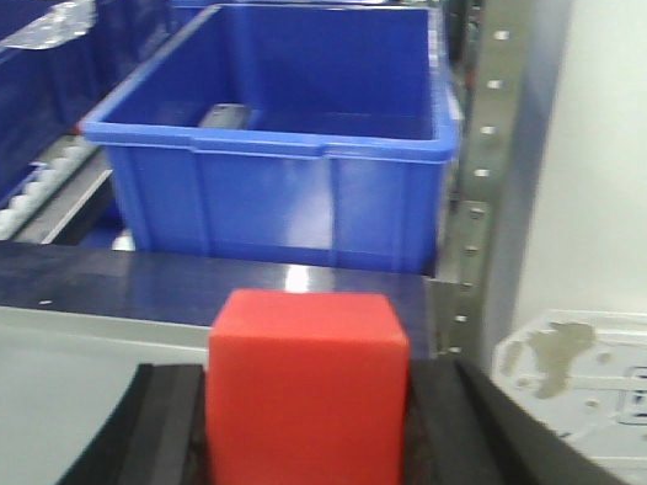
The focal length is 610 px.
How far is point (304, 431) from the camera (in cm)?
10.4
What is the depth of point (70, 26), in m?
0.784
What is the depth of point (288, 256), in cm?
61.6
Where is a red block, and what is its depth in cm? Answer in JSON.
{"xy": [306, 374], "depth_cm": 10.1}
